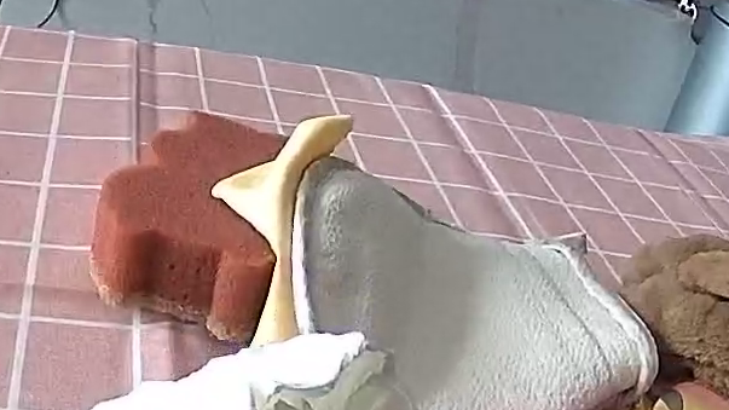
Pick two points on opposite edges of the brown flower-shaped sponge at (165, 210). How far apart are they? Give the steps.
Actual span ≈ 6.0 cm
Edge pixels: (100, 190), (263, 240)
Apparent span = √((263 − 100)² + (240 − 190)²) = 170 px
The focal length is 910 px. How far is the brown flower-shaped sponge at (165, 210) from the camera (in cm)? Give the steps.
Distance = focal length × actual span ÷ apparent span = 910 × 6.0 ÷ 170 = 32.1 cm
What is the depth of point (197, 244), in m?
0.295
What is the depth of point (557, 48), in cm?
158.0
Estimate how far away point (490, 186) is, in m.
0.469
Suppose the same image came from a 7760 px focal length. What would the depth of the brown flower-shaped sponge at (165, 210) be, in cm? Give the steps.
Distance = focal length × actual span ÷ apparent span = 7760 × 6.0 ÷ 170 = 273.9 cm
